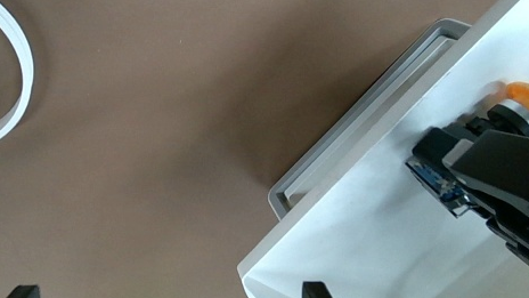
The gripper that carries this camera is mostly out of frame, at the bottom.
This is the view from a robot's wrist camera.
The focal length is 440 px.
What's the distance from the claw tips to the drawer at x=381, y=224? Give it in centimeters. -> 24.9 centimeters
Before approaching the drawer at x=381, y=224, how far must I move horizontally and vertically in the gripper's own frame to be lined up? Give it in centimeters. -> right 15.6 centimeters, down 3.4 centimeters
